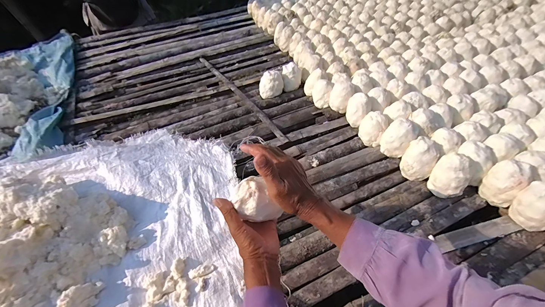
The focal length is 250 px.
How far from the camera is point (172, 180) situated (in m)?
0.702

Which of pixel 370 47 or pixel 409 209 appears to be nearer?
pixel 409 209

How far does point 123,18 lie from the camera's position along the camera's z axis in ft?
4.526

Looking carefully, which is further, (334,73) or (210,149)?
(334,73)

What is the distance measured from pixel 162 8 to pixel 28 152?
2.062m

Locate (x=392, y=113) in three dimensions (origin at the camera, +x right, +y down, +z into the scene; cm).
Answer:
(35.1, -11.6, 73.4)

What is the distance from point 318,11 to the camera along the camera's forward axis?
48.11 inches

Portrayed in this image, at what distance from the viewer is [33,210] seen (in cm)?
54.2

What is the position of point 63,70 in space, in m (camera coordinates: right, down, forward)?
(-0.910, -0.363, 1.089)

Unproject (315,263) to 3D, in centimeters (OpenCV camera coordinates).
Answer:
(9.5, 24.6, 55.8)

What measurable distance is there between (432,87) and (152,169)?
88.7 centimetres

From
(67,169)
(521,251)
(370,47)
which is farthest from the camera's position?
(370,47)

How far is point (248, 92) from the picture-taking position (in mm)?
1012

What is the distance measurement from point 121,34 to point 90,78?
40.0 centimetres

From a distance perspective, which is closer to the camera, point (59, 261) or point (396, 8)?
point (59, 261)

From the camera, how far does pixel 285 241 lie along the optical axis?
604mm

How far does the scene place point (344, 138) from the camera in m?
0.786

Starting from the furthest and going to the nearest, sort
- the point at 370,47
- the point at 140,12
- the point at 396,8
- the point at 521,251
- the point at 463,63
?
1. the point at 140,12
2. the point at 396,8
3. the point at 370,47
4. the point at 463,63
5. the point at 521,251

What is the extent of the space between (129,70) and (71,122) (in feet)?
1.172

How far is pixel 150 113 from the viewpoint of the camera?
0.966 metres

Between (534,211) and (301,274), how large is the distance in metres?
0.501

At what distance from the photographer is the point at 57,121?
865mm

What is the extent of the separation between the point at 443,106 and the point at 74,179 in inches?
42.33
